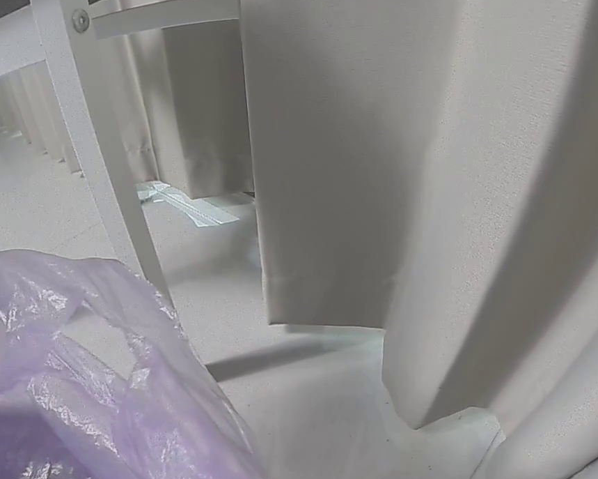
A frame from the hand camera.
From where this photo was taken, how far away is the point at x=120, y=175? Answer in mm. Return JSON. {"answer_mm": 256}
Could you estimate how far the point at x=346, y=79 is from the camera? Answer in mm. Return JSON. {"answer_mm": 286}
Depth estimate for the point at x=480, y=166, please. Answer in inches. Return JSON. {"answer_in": 8.3}
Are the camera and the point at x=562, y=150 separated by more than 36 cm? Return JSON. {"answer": false}
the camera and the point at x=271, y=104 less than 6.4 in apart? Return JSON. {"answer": false}
